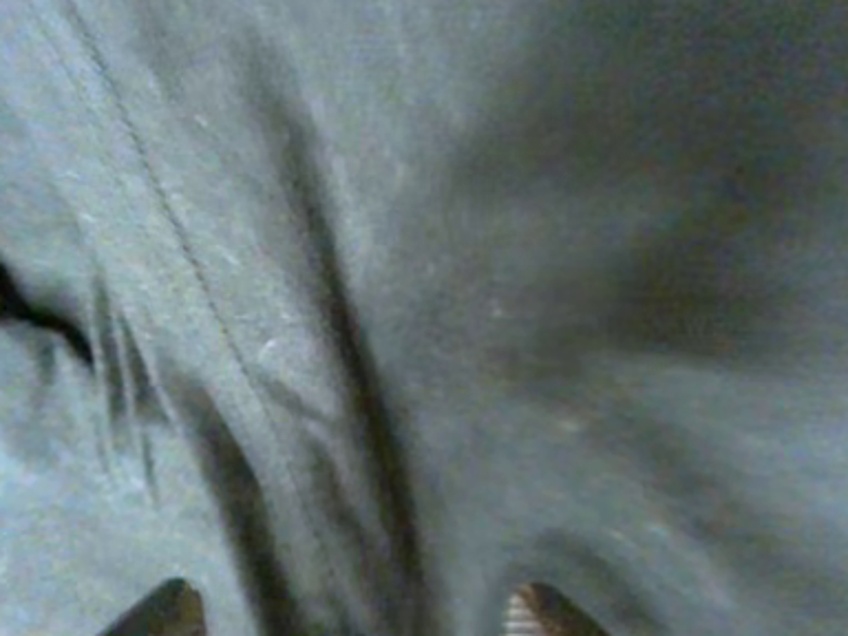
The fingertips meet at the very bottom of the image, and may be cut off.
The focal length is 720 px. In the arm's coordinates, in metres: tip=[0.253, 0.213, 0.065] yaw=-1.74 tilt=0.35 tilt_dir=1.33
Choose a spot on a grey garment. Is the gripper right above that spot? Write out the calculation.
Grey garment: at (356, 292)
Spot straight below the gripper: (456, 415)
Gap right in the picture ~ -0.021 m
Gap up in the picture ~ 0.026 m
Picture right, in the arm's axes = (cos(yaw), sin(yaw)) = (cos(-1.74), sin(-1.74)) = (-0.168, -0.986)
Picture up, in the arm's axes = (-sin(yaw), cos(yaw)) = (0.986, -0.168)
Move = gap right * picture right + gap up * picture up = -0.021 * (-0.168, -0.986) + 0.026 * (0.986, -0.168) = (0.029, 0.016) m
Goal = tip + move = (0.253, 0.213) + (0.029, 0.016) = (0.282, 0.229) m
Length of the move = sqrt(0.029**2 + 0.016**2) = 0.033 m
Lined up (within 0.02 m)? 0.033 >= 0.02, so no
